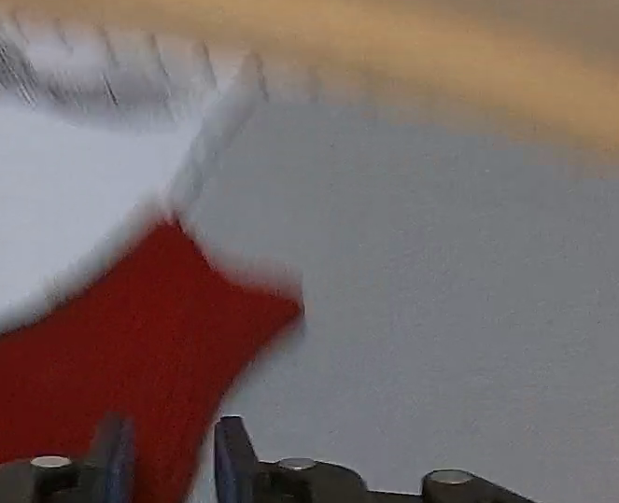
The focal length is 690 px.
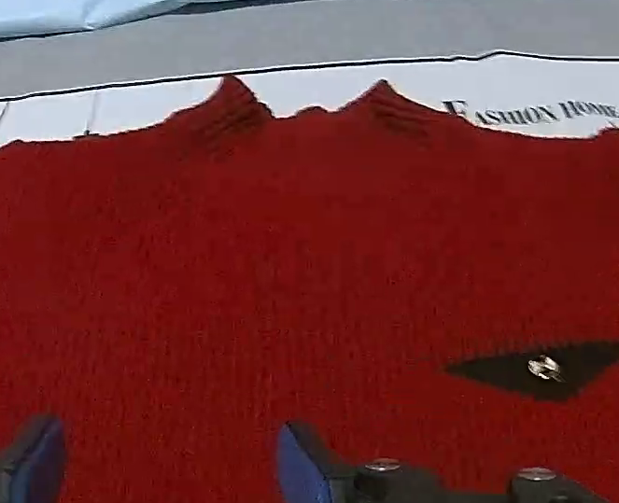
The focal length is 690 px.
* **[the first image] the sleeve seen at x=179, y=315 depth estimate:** 254 mm
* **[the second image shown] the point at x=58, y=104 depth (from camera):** 474 mm
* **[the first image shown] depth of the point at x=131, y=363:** 231 mm
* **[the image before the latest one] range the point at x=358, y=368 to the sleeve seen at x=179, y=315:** 69 mm
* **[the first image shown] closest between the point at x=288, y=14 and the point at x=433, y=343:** the point at x=433, y=343
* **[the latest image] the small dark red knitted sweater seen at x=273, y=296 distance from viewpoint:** 323 mm
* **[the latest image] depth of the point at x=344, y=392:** 287 mm
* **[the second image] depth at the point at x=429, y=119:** 406 mm
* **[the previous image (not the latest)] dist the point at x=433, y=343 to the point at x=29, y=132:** 233 mm
